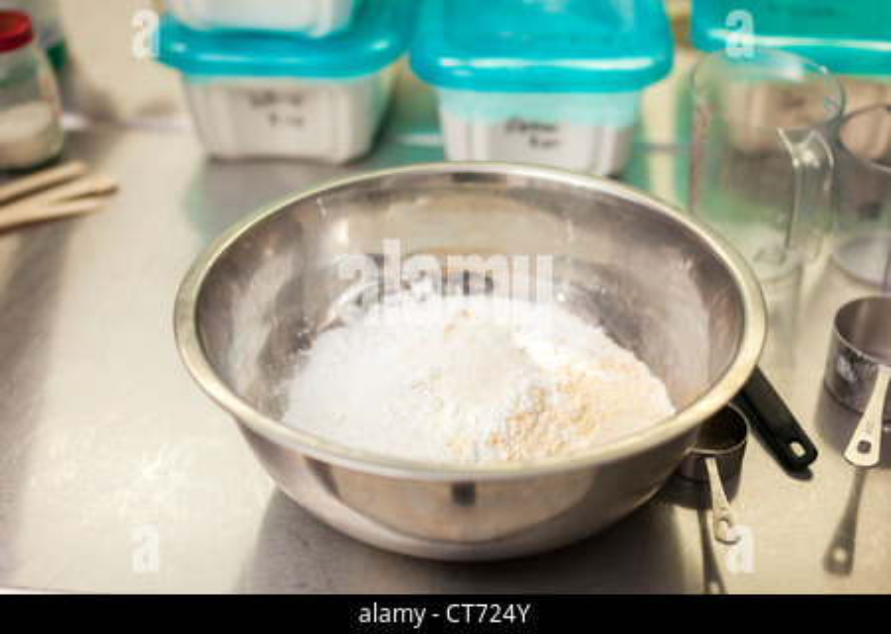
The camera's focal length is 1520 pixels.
Q1. camera to the metal measuring cup @ (719, 464) longer than camera to the spot at pixel (771, 272)? Answer in JSON.
A1. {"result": false}

Q2. Which is further into the scene, the bowl rim @ (472, 470) or the glass measuring pitcher @ (765, 155)? Answer in JSON.
A2. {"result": "glass measuring pitcher"}

Q3. Between the spot at pixel (826, 488) and the spot at pixel (563, 482), which is further from where the shot was taken? Answer in JSON.
A3. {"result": "spot at pixel (826, 488)"}

Q4. depth of the spot at pixel (387, 214)
(Unit: centimeters) Answer in JSON.
A4. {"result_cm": 90.7}

